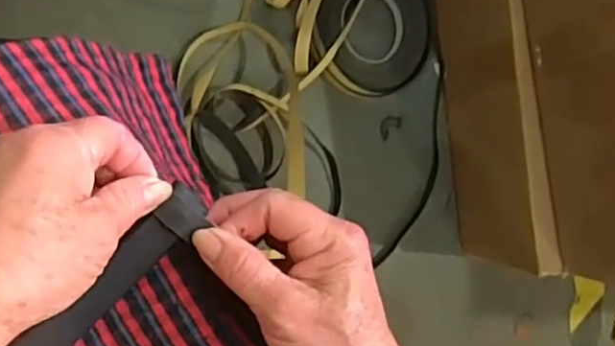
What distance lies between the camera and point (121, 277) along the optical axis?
11.73 inches

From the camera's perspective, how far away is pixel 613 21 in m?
0.54

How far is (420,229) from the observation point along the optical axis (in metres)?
0.81

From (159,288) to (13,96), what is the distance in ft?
0.39

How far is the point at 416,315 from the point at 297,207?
21.80 inches

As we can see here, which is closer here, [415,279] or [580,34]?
[580,34]

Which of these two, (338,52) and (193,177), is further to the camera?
(338,52)

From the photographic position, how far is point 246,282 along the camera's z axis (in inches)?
11.05

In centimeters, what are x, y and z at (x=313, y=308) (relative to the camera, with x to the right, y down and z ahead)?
(0.2, 5.9, 27.6)

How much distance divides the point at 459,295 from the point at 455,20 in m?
0.34

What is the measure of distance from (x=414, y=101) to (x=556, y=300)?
0.33 meters

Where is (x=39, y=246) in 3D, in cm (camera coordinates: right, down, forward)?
(-9.4, 2.6, 21.6)

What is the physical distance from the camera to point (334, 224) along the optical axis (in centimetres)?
29.1

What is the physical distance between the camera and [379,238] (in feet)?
2.60

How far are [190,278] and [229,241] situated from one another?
0.04m

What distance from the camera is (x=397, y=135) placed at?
31.35 inches

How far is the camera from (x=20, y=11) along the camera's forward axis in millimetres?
698

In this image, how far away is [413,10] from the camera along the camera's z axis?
0.78 metres

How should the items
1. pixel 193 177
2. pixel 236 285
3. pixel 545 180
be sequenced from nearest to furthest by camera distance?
pixel 236 285 < pixel 193 177 < pixel 545 180

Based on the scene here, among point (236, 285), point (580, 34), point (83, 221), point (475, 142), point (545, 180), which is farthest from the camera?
point (475, 142)

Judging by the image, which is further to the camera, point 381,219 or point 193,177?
point 381,219

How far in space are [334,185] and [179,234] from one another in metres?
0.49

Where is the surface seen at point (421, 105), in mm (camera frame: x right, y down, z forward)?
(139, -83, 801)
